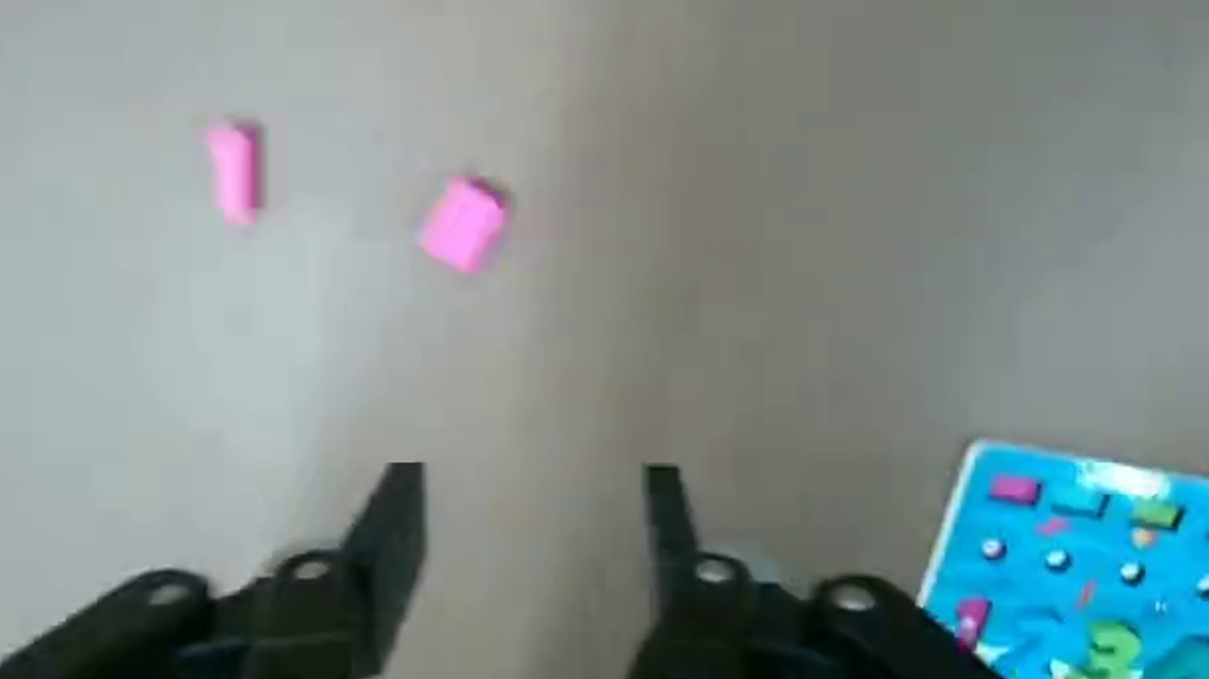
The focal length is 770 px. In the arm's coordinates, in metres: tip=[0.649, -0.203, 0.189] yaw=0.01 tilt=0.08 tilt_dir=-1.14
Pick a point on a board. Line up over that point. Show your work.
Board: at (1071, 558)
Spot straight below the gripper: (551, 277)
Gap right in the image ≈ 0.256 m
Gap up in the image ≈ -0.146 m
Image right, in the arm's axes = (cos(yaw), sin(yaw)) = (cos(0.01), sin(0.01)) = (1.000, 0.010)
Image up, in the arm's axes = (-sin(yaw), cos(yaw)) = (-0.010, 1.000)
Move = gap right × image right + gap up × image up = 0.256 × (1.000, 0.010) + (-0.146) × (-0.010, 1.000) = (0.257, -0.143) m
New position = tip + move = (0.649, -0.203) + (0.257, -0.143) = (0.906, -0.346) m
Length of the move = √(0.257² + (-0.143)²) = 0.294 m
Lined up before the move (within 0.02 m)? 0.294 ≥ 0.02, so no
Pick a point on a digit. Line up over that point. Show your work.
Digit: at (1114, 642)
Spot straight below the gripper: (551, 277)
Gap right in the image ≈ 0.280 m
Gap up in the image ≈ -0.190 m
Image right, in the arm's axes = (cos(yaw), sin(yaw)) = (cos(0.01), sin(0.01)) = (1.000, 0.010)
Image up, in the arm's axes = (-sin(yaw), cos(yaw)) = (-0.010, 1.000)
Move = gap right × image right + gap up × image up = 0.280 × (1.000, 0.010) + (-0.190) × (-0.010, 1.000) = (0.282, -0.187) m
New position = tip + move = (0.649, -0.203) + (0.282, -0.187) = (0.931, -0.390) m
Length of the move = √(0.282² + (-0.187)²) = 0.338 m
Lined up before the move (within 0.02 m)? 0.338 ≥ 0.02, so no
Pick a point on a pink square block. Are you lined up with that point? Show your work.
Pink square block: at (465, 221)
Spot straight below the gripper: (551, 277)
Gap right in the image ≈ -0.036 m
Gap up in the image ≈ 0.028 m
Image right, in the arm's axes = (cos(yaw), sin(yaw)) = (cos(0.01), sin(0.01)) = (1.000, 0.010)
Image up, in the arm's axes = (-sin(yaw), cos(yaw)) = (-0.010, 1.000)
Move = gap right × image right + gap up × image up = -0.036 × (1.000, 0.010) + 0.028 × (-0.010, 1.000) = (-0.036, 0.028) m
New position = tip + move = (0.649, -0.203) + (-0.036, 0.028) = (0.613, -0.175) m
Length of the move = √((-0.036)² + 0.028²) = 0.046 m
Lined up (within 0.02 m)? 0.046 ≥ 0.02, so no
